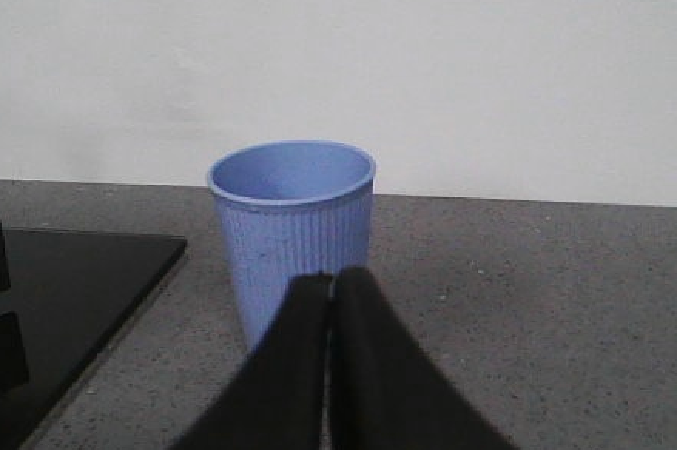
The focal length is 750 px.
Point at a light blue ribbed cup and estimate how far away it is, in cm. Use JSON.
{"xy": [326, 205], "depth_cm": 33.2}
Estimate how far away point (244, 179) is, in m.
0.39
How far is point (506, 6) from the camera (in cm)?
53.2
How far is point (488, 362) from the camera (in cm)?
38.8
